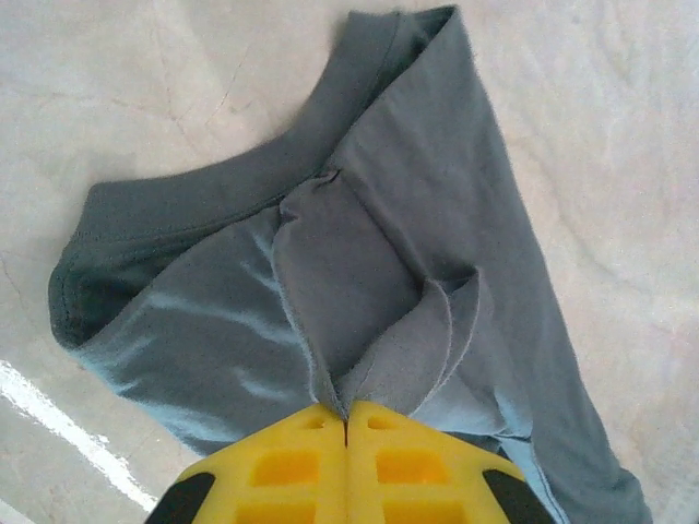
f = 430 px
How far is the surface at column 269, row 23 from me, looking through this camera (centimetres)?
19.4 centimetres
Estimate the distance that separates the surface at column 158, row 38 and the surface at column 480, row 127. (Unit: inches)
7.0 inches
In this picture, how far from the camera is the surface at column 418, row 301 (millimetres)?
248 millimetres
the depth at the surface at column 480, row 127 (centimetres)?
25.7 centimetres
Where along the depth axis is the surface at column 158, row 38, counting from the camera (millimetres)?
174 millimetres
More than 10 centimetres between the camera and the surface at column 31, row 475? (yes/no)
yes
